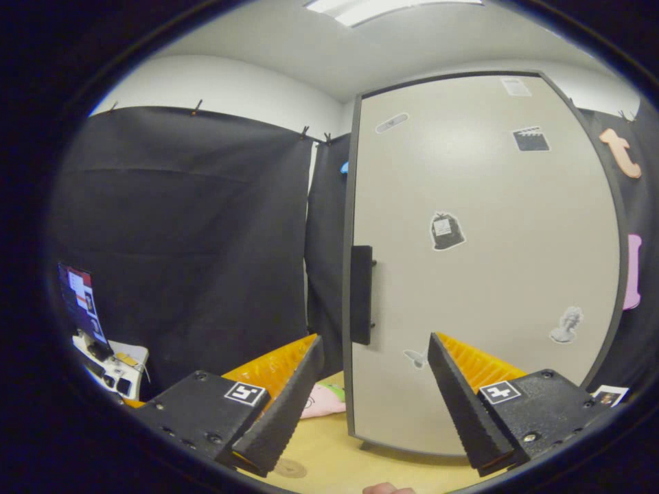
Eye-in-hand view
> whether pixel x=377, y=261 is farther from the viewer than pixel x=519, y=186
Yes.
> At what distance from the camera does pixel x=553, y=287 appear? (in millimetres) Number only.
126
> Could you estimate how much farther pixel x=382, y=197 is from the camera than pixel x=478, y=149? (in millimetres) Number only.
95
